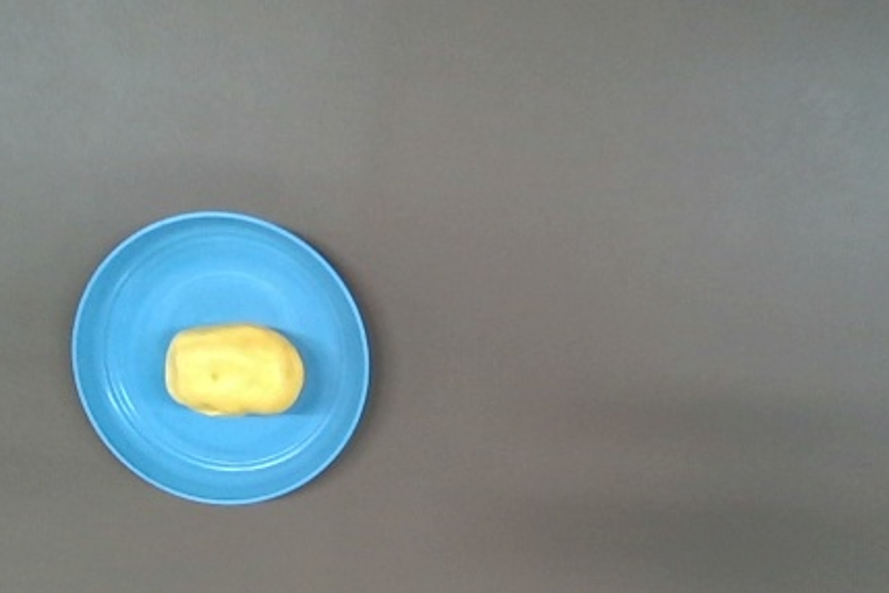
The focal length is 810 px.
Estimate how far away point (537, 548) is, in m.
0.578
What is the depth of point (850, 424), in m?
0.554
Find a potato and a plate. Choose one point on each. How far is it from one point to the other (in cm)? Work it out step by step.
Potato: pixel (237, 368), depth: about 49.9 cm
Plate: pixel (206, 268), depth: about 53.4 cm
Difference across the image: about 7.3 cm
Depth difference = 53.4 - 49.9 = 3.5 cm
Distance = sqrt(difference across the image^2 + depth difference^2) = sqrt(7.3^2 + 3.5^2) = 8.1 cm
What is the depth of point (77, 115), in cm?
52.1
